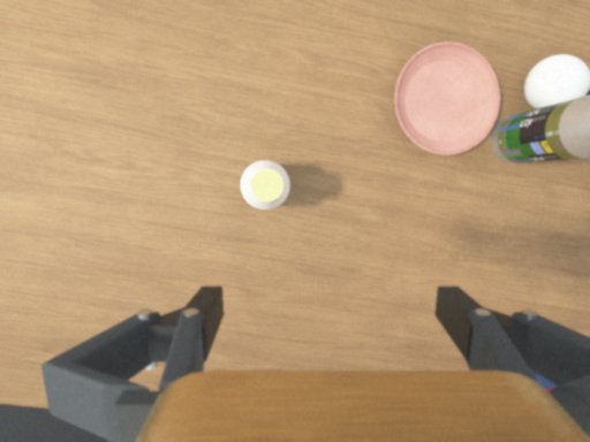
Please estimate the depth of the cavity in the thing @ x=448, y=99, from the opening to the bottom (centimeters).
1.4 centimeters
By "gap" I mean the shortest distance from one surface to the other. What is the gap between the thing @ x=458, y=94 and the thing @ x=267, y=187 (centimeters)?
15.3 centimeters
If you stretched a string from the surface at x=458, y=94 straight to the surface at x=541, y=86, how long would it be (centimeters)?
8.9 centimeters
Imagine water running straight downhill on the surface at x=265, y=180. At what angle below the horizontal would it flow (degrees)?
0 deg
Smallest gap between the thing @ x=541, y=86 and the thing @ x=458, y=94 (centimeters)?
3.1 centimeters
